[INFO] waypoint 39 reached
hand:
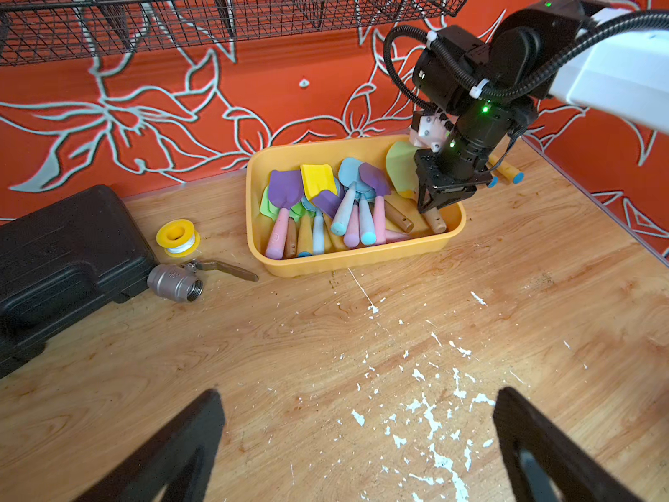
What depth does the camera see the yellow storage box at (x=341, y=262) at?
43.4 cm
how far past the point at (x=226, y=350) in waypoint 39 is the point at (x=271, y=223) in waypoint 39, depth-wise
10.4 cm
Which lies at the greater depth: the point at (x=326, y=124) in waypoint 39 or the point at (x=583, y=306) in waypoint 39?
the point at (x=326, y=124) in waypoint 39
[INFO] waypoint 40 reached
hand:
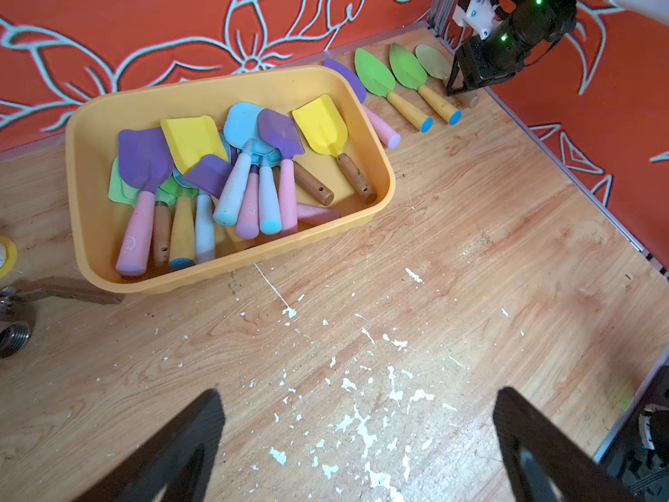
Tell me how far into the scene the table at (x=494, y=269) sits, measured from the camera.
41.0 cm
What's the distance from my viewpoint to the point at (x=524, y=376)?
35.8 cm
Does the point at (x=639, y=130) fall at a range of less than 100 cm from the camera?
yes
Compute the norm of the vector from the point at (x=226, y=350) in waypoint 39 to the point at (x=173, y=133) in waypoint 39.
37.7 cm
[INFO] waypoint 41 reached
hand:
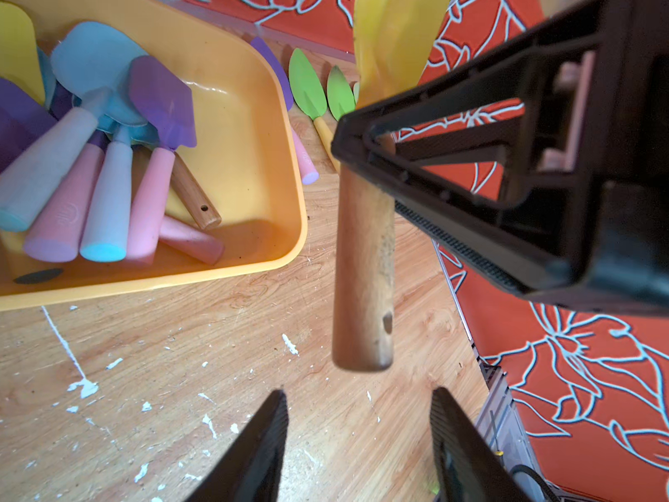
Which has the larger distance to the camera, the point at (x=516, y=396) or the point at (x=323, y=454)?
the point at (x=516, y=396)
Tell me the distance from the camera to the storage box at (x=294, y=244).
29.5 cm
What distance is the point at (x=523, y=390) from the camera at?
59.8 cm
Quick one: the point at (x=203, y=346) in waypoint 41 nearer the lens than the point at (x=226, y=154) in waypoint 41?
yes
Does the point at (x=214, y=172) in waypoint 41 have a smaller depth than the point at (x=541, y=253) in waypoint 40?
yes
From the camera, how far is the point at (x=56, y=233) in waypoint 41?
20.3 cm
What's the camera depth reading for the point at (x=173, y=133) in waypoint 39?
52.9 cm
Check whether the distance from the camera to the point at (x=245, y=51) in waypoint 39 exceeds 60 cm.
no
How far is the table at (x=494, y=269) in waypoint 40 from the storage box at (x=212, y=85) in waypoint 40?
47.1 cm
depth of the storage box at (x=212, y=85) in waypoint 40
38.8 cm
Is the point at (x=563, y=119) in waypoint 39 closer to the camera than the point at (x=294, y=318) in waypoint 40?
no
